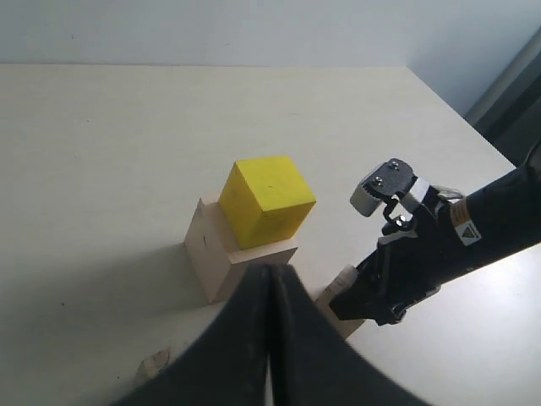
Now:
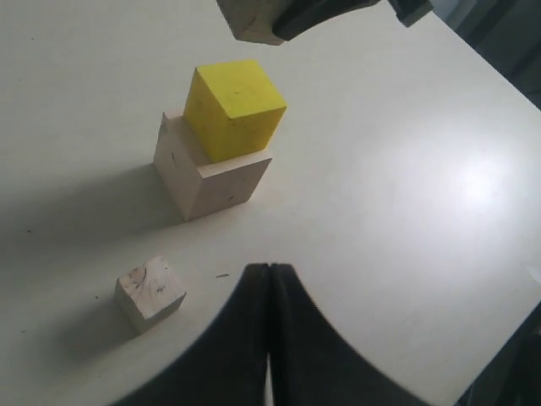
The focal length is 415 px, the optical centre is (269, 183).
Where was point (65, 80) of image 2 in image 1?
[112, 161]
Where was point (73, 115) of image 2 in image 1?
[115, 193]
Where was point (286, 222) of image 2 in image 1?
hidden
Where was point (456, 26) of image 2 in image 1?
[475, 122]
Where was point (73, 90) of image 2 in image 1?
[118, 170]
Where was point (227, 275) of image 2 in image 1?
hidden
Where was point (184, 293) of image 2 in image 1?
hidden
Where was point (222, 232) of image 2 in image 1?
hidden
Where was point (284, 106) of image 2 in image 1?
[313, 201]
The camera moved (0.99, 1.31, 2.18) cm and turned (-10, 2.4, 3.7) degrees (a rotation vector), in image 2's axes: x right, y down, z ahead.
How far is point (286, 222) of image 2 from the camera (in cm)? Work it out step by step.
Same point in image 1: hidden, so can't triangulate
Depth ≈ 45.7 cm
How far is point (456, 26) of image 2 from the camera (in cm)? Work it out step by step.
Same point in image 1: (475, 122)
Lens distortion: small
Corrected for the turn = (475, 122) rotated by (10, -2.4, -3.7) degrees = (456, 34)
Disparity in y = 34 - 26 = 8 px, too small to triangulate
Depth ≈ 143.7 cm
